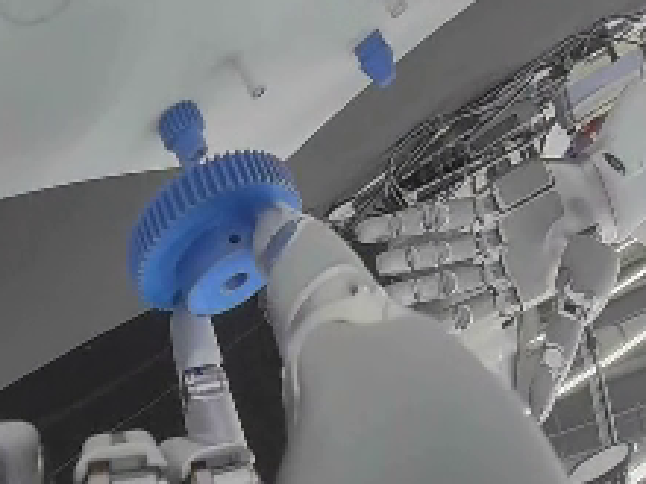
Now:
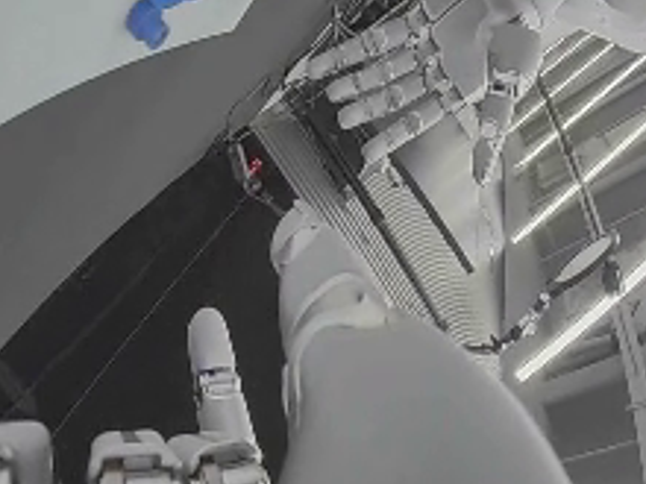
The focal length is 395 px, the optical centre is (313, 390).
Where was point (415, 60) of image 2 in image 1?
[476, 248]
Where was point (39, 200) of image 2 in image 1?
[33, 287]
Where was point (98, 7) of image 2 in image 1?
[124, 100]
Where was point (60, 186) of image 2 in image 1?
[61, 277]
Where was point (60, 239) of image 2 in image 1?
[57, 325]
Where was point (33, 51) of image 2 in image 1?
[32, 130]
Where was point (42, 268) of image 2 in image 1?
[33, 348]
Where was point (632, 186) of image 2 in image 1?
[643, 379]
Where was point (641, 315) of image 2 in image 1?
out of view
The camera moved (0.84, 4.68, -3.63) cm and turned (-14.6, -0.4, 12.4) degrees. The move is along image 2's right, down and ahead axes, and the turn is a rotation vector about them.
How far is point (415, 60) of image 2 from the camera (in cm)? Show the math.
In image 1: (476, 248)
Lens distortion: too large to triangulate
Depth by eye ~ 28.3 cm
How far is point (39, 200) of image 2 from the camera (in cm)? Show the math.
In image 1: (33, 287)
Lens distortion: too large to triangulate
Depth by eye ~ 24.5 cm
